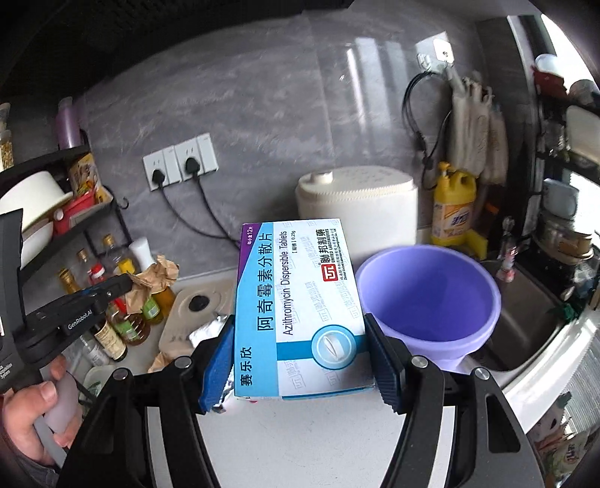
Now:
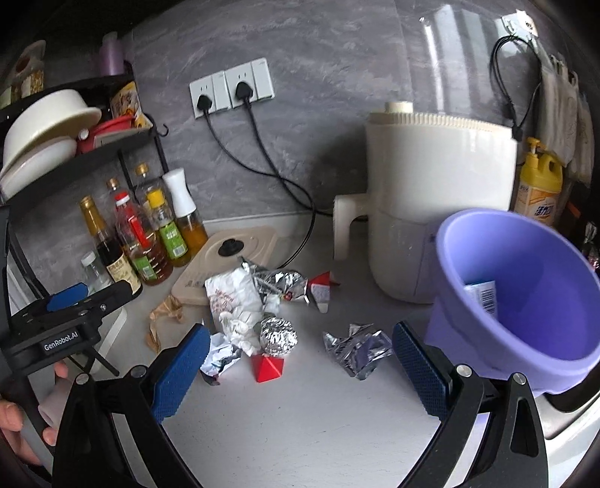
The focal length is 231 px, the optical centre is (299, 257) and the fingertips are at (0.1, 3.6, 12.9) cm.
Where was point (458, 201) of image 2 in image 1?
[372, 247]
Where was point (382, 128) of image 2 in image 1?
[308, 206]
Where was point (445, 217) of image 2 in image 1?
[361, 263]
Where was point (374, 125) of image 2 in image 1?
[302, 201]
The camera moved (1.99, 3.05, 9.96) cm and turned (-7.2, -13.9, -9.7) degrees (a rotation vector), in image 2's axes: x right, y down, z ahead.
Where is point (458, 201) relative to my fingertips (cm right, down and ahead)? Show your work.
Same point in image 1: (372, 247)
Lens distortion: too large to triangulate
Estimated depth: about 19.7 cm
Right of the camera: about 16.8 cm
Down from the camera: about -5.9 cm
Offset = (right, down, depth) - fingertips = (16.8, -5.9, 19.7) - (0.1, 3.6, 12.9) = (16.7, -9.5, 6.8) cm
Would the fingertips close on that exact spot? no
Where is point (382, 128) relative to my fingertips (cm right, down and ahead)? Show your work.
Same point in image 1: (308, 206)
Lens distortion: too large to triangulate
Estimated depth: about 20.7 cm
Right of the camera: about 8.8 cm
Down from the camera: about -13.6 cm
Offset = (right, down, depth) - fingertips = (8.8, -13.6, 20.7) - (0.1, 3.6, 12.9) = (8.7, -17.2, 7.8) cm
Would the fingertips close on that exact spot? no
